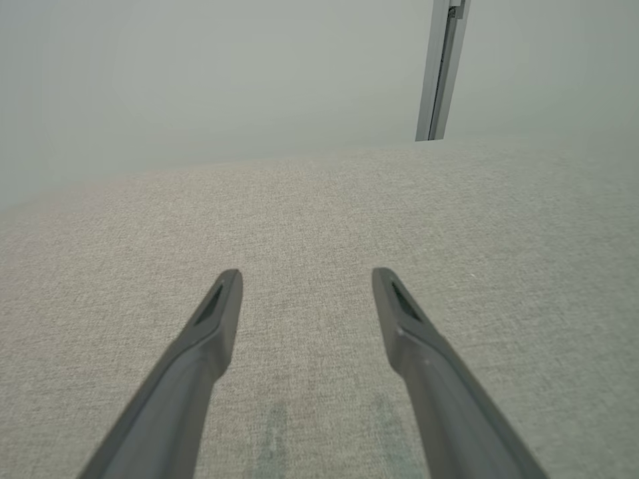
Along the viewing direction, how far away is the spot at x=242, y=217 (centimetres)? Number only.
27.0
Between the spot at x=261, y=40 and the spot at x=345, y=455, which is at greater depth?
spot at x=261, y=40
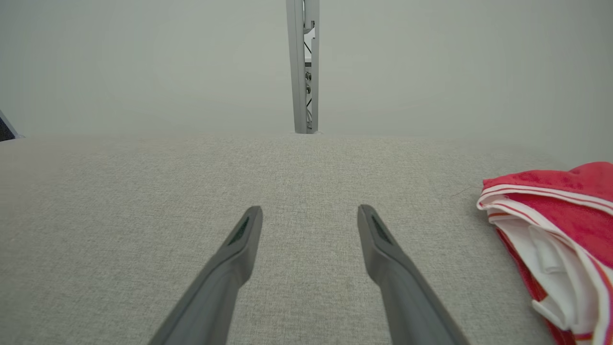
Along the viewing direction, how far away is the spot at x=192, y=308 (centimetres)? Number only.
6.2
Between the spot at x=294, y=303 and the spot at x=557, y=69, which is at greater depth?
spot at x=557, y=69
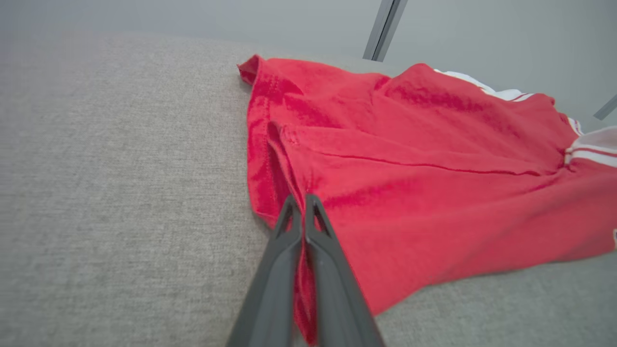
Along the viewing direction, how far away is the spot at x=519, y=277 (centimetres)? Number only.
12.8
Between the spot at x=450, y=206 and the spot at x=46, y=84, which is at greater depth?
spot at x=46, y=84
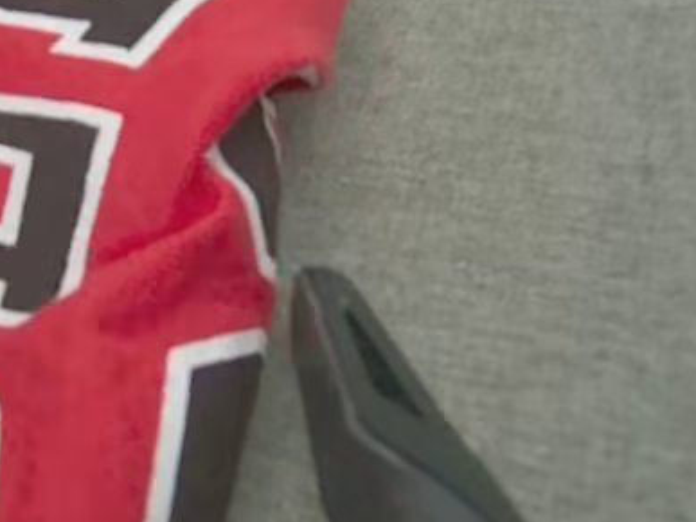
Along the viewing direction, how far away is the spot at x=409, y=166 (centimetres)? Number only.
13.3
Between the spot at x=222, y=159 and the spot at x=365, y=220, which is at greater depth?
spot at x=365, y=220
